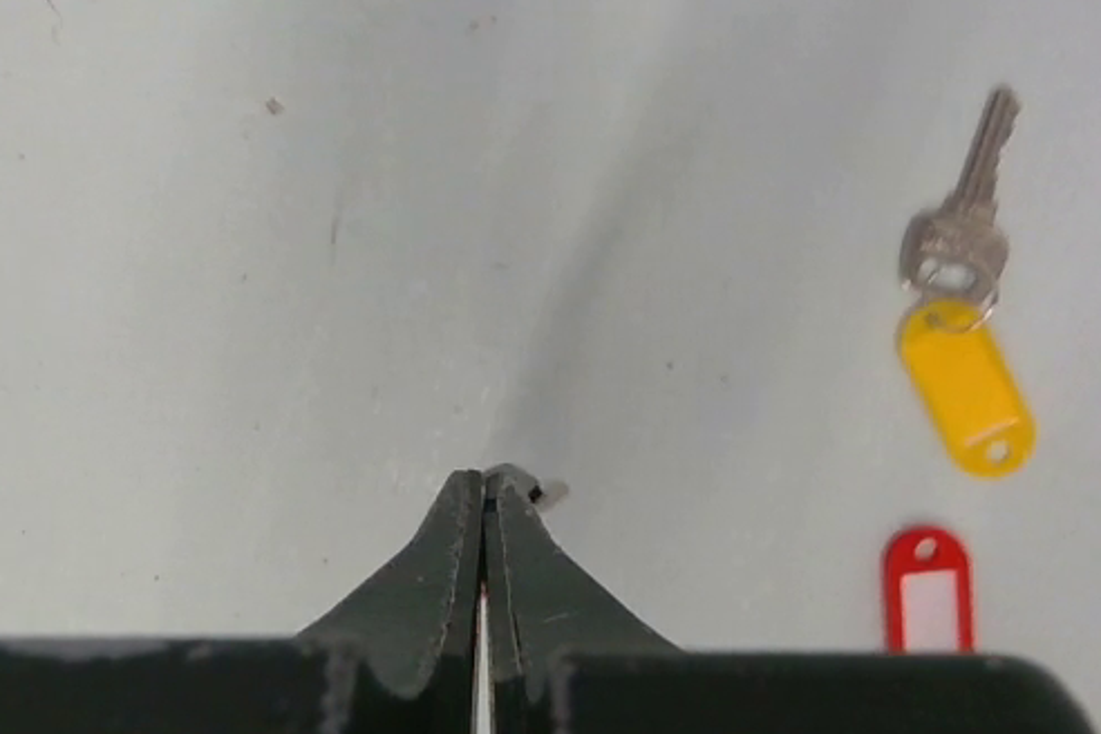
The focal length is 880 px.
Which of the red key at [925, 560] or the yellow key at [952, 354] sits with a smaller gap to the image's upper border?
the yellow key
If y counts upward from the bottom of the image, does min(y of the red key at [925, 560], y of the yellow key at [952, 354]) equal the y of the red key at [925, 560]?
yes
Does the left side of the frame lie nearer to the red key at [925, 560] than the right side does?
no
